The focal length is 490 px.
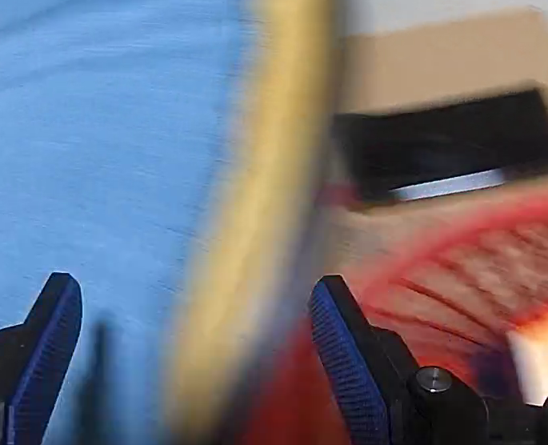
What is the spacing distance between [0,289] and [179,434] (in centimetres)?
8.8

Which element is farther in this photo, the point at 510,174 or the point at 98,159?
the point at 510,174

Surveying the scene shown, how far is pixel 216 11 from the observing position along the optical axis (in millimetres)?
190

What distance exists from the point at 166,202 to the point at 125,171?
23mm

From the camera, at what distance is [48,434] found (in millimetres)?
131

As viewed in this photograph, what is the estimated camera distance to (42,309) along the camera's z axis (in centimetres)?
10.3

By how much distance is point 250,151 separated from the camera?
157mm

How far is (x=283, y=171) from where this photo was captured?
15.1cm

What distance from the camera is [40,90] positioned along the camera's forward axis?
7.89 inches

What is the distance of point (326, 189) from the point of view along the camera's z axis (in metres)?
0.15

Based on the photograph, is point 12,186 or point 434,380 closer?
point 434,380

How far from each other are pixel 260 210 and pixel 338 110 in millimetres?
45

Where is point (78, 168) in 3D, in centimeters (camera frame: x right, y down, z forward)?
(-7.3, -1.9, 17.3)

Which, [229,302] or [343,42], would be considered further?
[343,42]

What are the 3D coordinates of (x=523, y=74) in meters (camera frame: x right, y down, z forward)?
(0.196, -0.103, 0.330)

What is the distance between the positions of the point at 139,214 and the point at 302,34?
88mm

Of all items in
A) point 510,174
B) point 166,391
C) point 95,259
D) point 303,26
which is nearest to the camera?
point 166,391

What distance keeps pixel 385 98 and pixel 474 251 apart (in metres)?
0.20

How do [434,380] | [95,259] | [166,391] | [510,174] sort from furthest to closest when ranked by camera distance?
[510,174] → [95,259] → [166,391] → [434,380]

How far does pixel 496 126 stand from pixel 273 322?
10.06 inches

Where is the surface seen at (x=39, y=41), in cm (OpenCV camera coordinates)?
(-11.9, -9.2, 21.9)

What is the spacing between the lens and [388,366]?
0.09 meters

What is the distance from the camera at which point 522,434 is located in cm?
7.7
